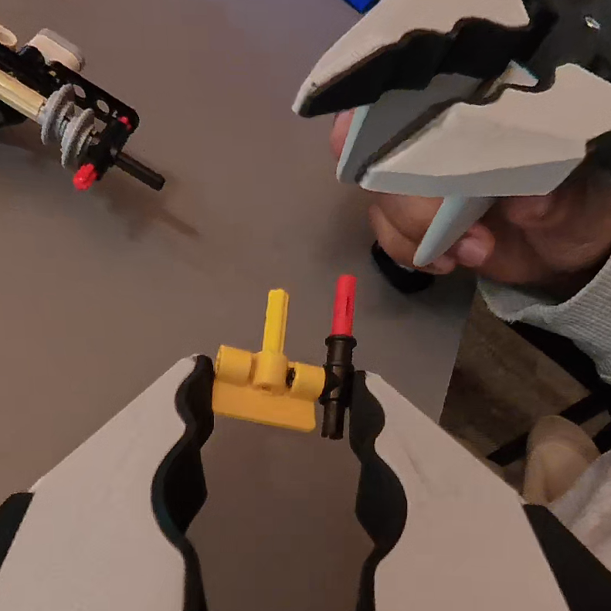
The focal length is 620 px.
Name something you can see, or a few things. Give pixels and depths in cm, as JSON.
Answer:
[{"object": "yellow connector", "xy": [263, 388], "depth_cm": 13.5}]

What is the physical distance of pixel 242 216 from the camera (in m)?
0.278

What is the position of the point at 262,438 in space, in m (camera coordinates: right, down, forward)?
(-0.015, 0.049, 0.212)

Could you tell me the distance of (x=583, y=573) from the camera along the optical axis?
76 millimetres

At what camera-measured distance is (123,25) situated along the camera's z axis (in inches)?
12.38

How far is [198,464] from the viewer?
101 mm

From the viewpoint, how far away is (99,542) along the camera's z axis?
0.262ft

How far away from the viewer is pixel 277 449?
8.36 inches

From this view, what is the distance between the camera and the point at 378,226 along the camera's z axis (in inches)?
10.80

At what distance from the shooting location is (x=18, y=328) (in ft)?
0.629
